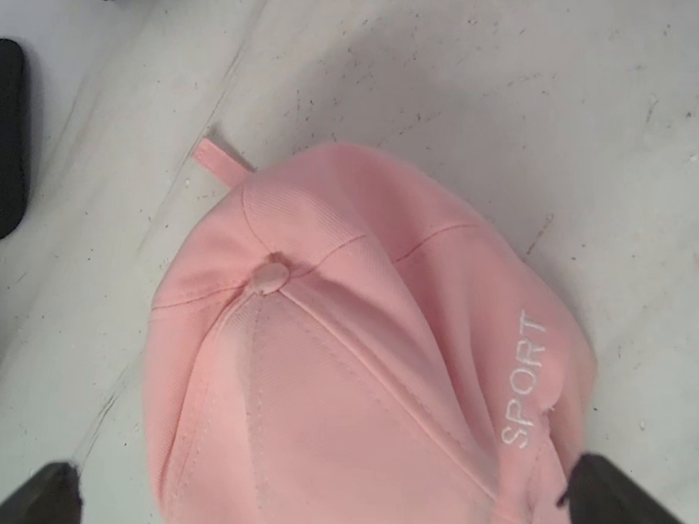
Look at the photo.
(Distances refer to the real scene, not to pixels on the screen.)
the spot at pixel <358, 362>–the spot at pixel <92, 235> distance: 30.8cm
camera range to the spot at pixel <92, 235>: 39.9cm
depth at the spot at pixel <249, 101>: 33.6cm
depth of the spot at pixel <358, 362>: 17.6cm
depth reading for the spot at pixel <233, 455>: 20.4cm
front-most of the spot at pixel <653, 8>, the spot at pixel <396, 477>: the spot at pixel <396, 477>
